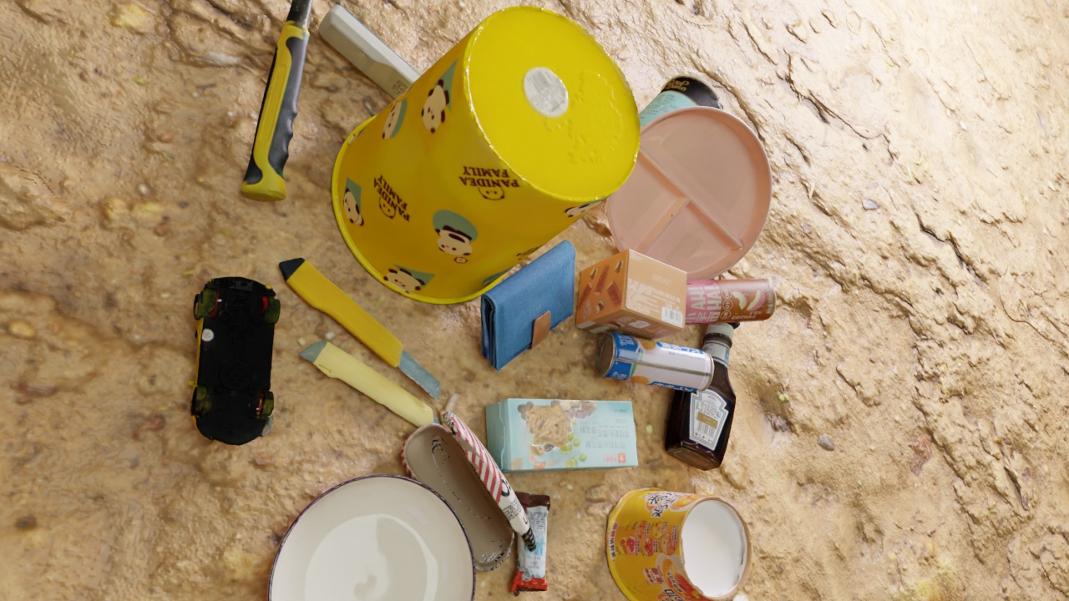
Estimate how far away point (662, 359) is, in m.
0.90
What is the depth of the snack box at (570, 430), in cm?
84.3
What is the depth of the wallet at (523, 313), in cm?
84.3
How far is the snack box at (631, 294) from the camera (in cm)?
91.8
